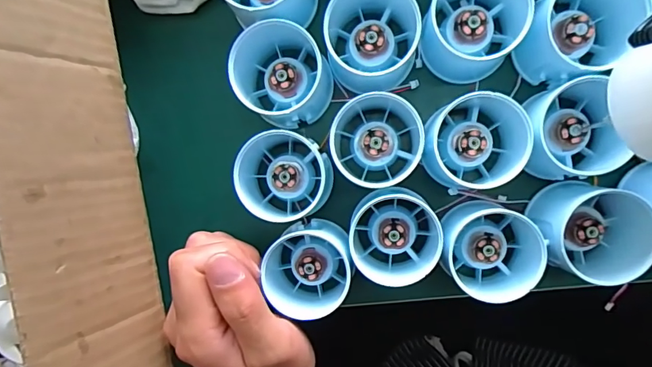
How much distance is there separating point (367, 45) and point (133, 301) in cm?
19.6

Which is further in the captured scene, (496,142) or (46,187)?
(496,142)

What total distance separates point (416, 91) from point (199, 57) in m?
0.150

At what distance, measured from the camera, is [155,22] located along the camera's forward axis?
305 millimetres

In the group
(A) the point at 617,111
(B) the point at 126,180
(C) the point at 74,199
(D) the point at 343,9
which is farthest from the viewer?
(D) the point at 343,9

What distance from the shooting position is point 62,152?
0.718ft

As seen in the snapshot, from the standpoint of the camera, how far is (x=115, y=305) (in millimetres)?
232

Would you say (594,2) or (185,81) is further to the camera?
(185,81)

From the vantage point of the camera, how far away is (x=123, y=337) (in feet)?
0.762

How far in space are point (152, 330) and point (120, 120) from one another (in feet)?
0.397

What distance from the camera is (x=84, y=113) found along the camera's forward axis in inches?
9.15

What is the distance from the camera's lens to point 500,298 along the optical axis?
23.9 centimetres

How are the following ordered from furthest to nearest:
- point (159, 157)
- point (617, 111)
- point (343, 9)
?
point (159, 157), point (343, 9), point (617, 111)

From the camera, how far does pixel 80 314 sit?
0.212m

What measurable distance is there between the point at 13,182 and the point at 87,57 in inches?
3.14

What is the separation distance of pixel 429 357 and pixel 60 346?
361 millimetres

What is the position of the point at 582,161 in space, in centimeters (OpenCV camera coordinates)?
(15.9, -1.3, 27.7)

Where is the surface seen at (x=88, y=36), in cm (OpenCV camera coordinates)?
(-12.6, -7.7, 24.3)

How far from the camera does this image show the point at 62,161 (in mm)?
218

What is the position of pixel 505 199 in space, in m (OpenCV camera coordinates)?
(0.115, 0.011, 0.284)

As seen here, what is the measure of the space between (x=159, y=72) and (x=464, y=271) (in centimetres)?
24.5

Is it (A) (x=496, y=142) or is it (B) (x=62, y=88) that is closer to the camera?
(B) (x=62, y=88)

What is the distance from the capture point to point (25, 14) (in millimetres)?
212
